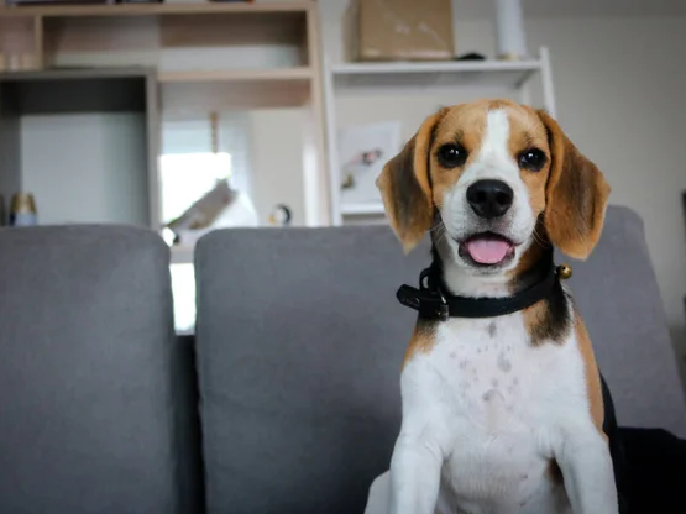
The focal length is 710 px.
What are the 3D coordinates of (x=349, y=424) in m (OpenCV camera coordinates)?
(0.01, 0.26, 1.09)

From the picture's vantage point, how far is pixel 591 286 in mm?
1192

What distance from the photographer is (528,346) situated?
735 mm

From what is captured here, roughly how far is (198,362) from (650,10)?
135 inches

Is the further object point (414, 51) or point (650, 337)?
point (414, 51)

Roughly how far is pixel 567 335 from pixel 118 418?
2.06 ft

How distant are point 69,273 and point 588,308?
822mm

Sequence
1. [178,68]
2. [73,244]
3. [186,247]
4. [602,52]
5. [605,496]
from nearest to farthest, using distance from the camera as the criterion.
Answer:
[605,496] < [73,244] < [186,247] < [178,68] < [602,52]

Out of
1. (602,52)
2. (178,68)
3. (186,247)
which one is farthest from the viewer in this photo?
(602,52)

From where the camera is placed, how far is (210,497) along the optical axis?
1.08 metres

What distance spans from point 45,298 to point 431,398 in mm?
596

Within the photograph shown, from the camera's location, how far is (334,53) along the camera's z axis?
3549 millimetres

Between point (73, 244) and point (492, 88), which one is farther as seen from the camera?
point (492, 88)

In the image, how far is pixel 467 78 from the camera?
2398 mm

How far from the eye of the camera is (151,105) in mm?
2245

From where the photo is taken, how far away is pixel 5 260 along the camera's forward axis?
40.5 inches

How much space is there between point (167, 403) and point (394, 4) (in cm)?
165

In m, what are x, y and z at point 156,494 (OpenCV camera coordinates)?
(-0.26, 0.33, 1.00)

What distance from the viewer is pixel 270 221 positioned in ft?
8.52

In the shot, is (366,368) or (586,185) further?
(366,368)

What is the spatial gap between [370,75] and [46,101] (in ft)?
3.66

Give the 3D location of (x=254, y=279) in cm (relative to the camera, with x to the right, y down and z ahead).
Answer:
(-14, 4, 113)

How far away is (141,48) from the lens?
2.61 m
